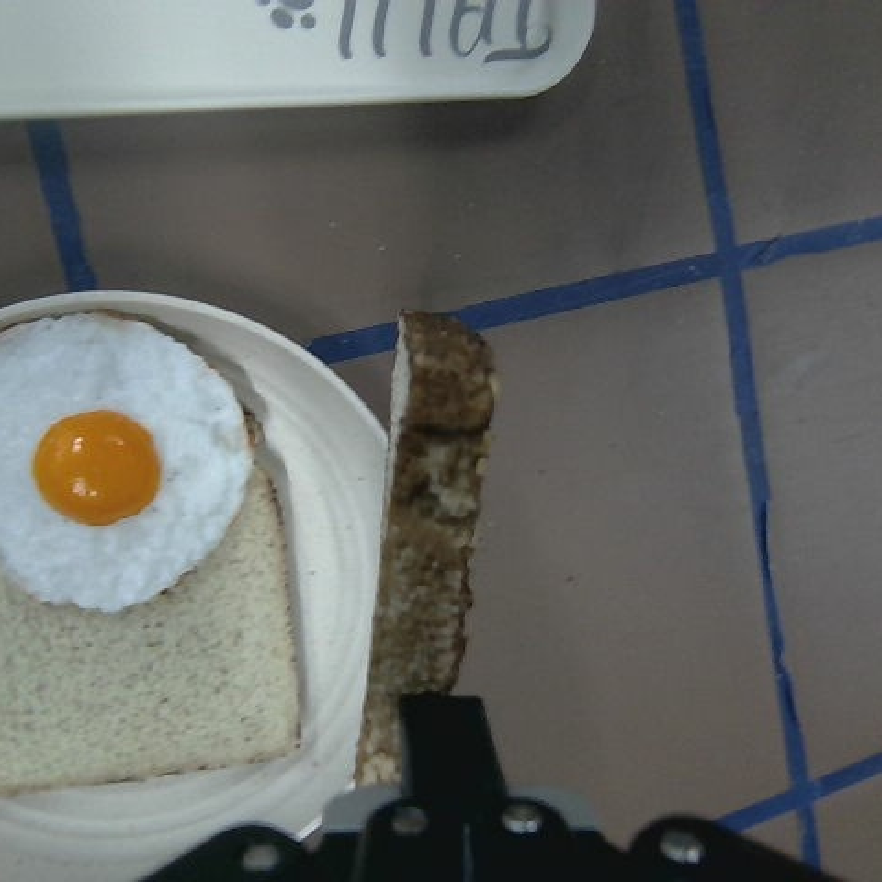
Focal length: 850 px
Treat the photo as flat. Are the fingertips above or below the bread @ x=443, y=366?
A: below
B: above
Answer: A
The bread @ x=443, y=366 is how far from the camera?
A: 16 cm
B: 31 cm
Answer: A
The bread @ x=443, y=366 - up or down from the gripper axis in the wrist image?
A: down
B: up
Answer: B
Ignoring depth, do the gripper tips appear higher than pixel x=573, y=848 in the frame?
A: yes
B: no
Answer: A
